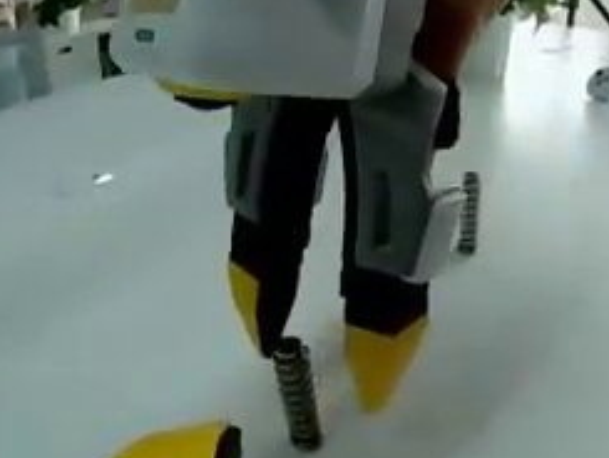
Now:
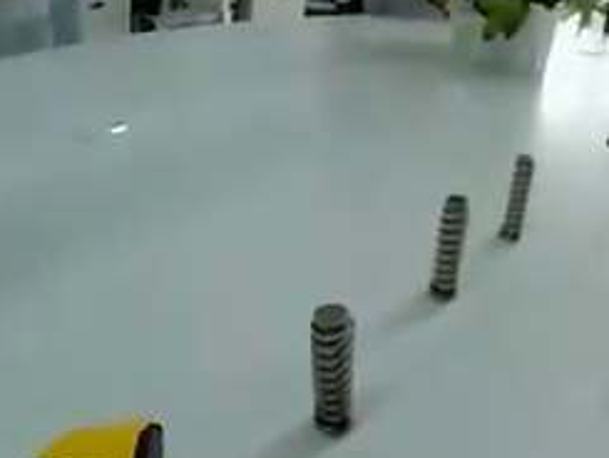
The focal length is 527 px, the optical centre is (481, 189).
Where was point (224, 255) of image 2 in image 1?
[204, 293]
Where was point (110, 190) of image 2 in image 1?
[95, 242]
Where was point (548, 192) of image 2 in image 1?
[508, 199]
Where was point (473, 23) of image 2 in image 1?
hidden
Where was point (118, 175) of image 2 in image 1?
[100, 226]
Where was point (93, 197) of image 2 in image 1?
[79, 251]
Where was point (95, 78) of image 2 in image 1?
[71, 130]
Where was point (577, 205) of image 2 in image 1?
[537, 208]
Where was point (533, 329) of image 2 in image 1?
[492, 335]
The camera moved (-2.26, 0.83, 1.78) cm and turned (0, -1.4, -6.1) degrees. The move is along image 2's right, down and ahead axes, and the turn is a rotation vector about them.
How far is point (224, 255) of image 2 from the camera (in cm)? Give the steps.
Same point in image 1: (204, 293)
Lens distortion: too large to triangulate
Estimated depth ~ 28.3 cm
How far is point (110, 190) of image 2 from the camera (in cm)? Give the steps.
Same point in image 1: (95, 242)
Lens distortion: too large to triangulate
Estimated depth ~ 32.4 cm
